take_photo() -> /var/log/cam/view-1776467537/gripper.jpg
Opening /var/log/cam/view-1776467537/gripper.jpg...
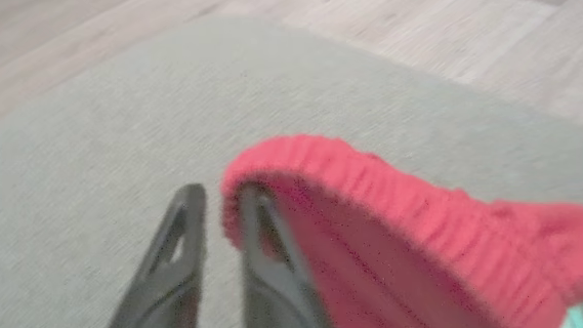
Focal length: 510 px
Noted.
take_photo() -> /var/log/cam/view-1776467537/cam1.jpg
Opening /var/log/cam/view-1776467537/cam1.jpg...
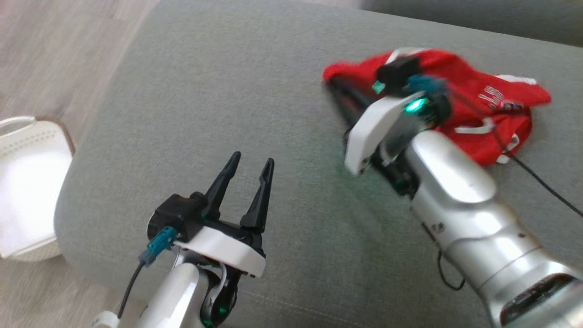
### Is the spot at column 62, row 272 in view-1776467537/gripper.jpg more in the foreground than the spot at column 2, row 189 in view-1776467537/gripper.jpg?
yes

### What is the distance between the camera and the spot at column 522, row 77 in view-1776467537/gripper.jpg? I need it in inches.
~37.1 in

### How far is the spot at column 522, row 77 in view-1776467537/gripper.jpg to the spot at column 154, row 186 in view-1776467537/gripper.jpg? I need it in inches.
~32.4 in

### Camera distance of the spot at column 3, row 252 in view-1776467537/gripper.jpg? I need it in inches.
~10.7 in

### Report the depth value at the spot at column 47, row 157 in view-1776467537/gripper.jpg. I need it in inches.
~13.2 in

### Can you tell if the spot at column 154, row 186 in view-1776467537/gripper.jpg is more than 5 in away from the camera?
yes

